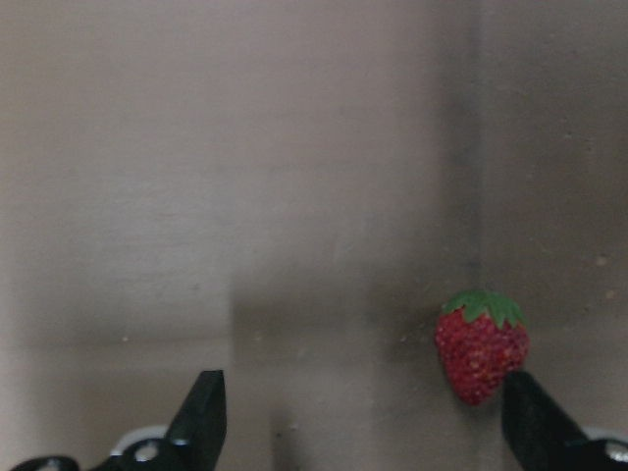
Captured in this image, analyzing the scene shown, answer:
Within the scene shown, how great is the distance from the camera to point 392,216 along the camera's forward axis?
17.8 cm

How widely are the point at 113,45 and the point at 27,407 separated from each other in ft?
0.466

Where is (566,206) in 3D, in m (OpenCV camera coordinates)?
(0.099, -0.012, 0.180)

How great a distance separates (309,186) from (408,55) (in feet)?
0.206

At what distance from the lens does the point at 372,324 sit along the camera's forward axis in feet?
0.591

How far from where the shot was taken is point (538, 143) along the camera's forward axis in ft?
0.585

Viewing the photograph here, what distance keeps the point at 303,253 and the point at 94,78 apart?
4.01 inches

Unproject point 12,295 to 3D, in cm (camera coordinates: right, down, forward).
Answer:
(-11.6, 2.2, 17.3)

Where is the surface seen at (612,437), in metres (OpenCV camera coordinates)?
(0.123, 0.083, 0.188)

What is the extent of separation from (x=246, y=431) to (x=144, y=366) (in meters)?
0.047

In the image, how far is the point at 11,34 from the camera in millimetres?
167

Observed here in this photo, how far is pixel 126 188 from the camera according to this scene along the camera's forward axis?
0.172 meters

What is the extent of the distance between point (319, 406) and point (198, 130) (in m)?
0.117

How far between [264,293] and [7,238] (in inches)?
3.89

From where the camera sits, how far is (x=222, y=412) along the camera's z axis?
0.144m

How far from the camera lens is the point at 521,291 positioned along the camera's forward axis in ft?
0.598

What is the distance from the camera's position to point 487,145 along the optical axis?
177 millimetres

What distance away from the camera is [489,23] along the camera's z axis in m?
0.174
